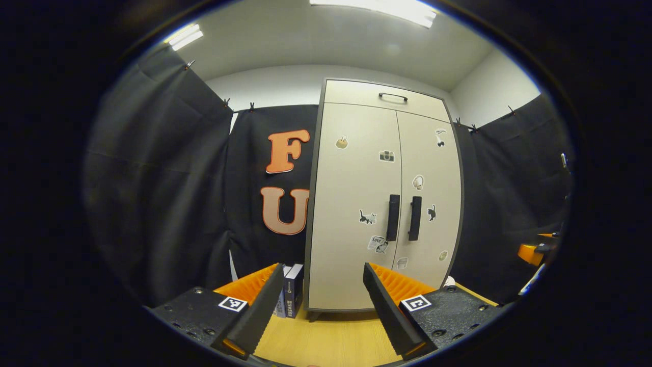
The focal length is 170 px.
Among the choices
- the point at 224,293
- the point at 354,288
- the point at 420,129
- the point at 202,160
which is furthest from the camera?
the point at 202,160

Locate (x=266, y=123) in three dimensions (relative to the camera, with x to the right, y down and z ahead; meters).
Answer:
(-0.425, -0.511, 1.036)

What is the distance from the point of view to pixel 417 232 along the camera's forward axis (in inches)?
15.46

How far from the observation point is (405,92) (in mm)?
504

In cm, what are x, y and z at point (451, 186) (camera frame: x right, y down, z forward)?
(43.4, 0.2, 44.1)

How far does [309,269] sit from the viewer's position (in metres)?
0.435

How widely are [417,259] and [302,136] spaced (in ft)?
3.188

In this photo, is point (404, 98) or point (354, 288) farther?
point (404, 98)

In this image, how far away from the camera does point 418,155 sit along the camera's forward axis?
0.462m

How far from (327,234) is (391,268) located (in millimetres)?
248

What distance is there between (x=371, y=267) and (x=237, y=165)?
1.093 meters

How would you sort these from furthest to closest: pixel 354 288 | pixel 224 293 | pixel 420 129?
1. pixel 420 129
2. pixel 354 288
3. pixel 224 293

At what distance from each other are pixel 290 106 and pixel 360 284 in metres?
1.261

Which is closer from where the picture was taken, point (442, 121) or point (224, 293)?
point (224, 293)

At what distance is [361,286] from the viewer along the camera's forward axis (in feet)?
1.386

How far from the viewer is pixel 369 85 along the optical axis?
0.512 metres

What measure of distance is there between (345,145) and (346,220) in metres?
0.251

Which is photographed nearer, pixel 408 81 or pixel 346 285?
pixel 346 285

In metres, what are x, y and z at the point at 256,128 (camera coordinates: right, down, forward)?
(-0.497, -0.476, 1.033)

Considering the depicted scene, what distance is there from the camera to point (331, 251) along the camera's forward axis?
1.437 ft

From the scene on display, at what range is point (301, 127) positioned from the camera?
1012mm

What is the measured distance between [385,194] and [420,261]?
0.969 feet

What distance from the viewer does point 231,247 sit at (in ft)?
2.989
